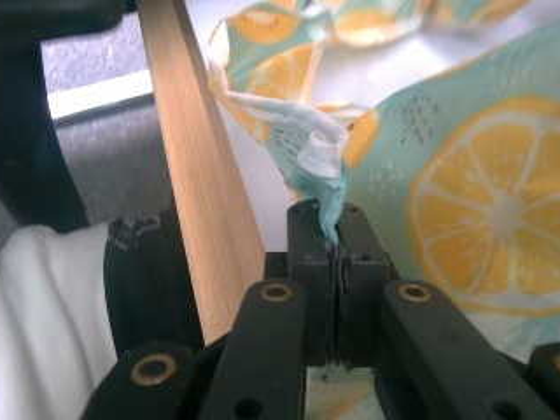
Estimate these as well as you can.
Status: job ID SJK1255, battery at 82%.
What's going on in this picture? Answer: A black gripper is pinching the edge of a citrus-patterned piece of material on a white table with a wooden edge.
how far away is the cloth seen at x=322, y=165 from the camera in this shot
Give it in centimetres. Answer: 9.5 cm
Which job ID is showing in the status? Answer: The job ID is SJK1255.
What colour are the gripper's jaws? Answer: Black
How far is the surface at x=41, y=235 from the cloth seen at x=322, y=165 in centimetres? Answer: 26.7 cm
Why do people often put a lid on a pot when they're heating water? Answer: A lid traps heat and steam, so the water boils faster.
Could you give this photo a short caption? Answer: Gripper pinching citrus-print fabric
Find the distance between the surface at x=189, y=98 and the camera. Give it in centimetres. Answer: 20.6 cm
